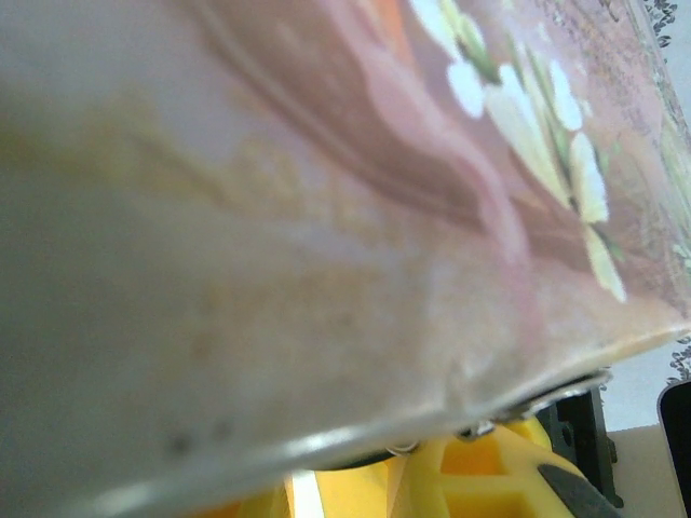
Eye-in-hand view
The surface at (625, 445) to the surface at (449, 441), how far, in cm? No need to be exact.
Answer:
Estimated: 10 cm.
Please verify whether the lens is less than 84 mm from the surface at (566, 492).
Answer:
Yep
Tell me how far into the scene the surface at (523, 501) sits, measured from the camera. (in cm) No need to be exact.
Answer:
Looks like 6 cm.
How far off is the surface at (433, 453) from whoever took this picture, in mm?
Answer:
It's 70 mm away.
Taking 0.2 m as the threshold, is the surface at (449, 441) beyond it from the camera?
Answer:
Nope
